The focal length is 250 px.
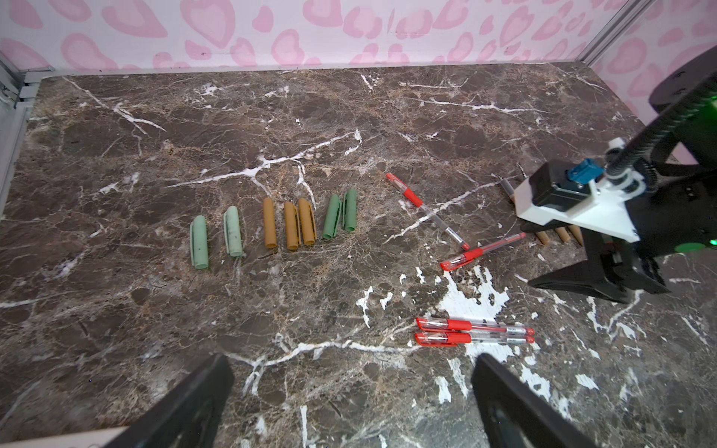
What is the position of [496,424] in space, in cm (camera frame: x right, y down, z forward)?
(4.8, 6.2, 8.2)

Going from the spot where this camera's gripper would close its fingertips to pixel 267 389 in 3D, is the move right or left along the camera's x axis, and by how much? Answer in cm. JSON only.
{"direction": "left", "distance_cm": 7.9}

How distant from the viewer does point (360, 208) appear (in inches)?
13.68

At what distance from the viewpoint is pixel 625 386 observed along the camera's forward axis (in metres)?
0.30

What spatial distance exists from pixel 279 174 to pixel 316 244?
110mm

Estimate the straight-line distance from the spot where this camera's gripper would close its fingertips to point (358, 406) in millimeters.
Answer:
194

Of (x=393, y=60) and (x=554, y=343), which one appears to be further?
(x=393, y=60)

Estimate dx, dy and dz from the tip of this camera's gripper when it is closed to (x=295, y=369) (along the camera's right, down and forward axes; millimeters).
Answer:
(-55, 87, 158)

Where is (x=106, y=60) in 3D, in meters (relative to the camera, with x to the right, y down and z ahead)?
(-0.378, -0.237, 0.388)

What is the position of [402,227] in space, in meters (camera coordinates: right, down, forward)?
(0.071, 0.006, 0.345)

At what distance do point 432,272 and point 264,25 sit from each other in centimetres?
44.9

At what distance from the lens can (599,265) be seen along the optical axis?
22.4 centimetres

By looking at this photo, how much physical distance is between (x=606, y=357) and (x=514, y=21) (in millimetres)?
605

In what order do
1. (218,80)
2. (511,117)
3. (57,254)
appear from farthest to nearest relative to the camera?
(511,117)
(218,80)
(57,254)

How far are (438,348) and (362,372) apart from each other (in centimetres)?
9.1

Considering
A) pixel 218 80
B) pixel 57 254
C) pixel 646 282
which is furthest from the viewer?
pixel 218 80

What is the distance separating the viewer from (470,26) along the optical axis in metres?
0.52

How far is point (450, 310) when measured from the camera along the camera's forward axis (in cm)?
30.6

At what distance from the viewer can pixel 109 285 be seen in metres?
0.26

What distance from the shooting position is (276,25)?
16.46 inches

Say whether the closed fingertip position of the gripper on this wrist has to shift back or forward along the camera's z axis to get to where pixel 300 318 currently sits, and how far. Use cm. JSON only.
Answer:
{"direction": "forward", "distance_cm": 17.8}

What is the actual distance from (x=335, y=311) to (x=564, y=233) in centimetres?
36.1

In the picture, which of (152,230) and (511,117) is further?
(511,117)

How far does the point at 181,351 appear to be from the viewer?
0.796 feet

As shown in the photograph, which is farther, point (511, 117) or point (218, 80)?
point (511, 117)

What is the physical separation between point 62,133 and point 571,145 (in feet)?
2.69

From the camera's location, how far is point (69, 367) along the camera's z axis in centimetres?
22.3
